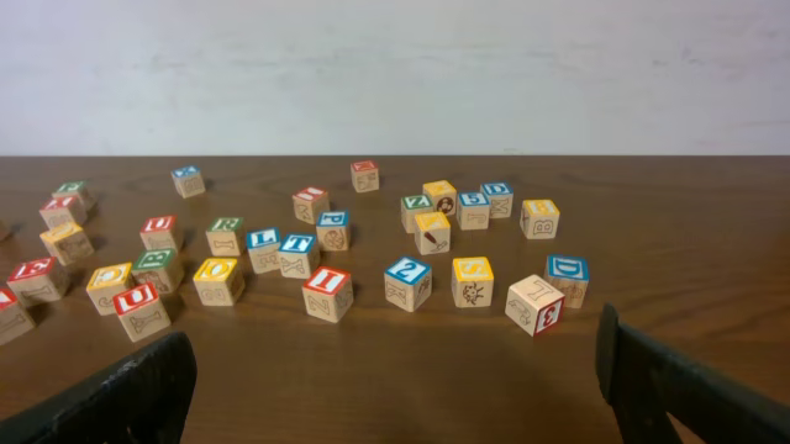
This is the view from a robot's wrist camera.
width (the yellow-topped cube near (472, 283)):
3 centimetres.
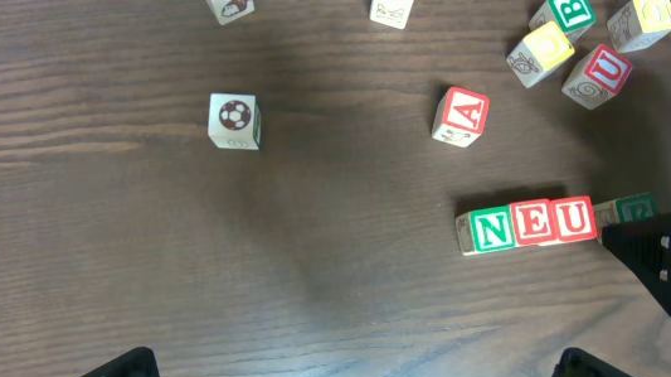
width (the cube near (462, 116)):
3 centimetres.
